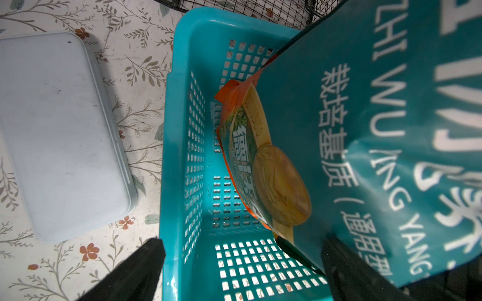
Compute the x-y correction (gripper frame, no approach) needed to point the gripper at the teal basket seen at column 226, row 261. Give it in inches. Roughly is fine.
Left by 1in / down by 4in.
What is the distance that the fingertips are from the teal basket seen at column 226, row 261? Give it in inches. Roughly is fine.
5in.
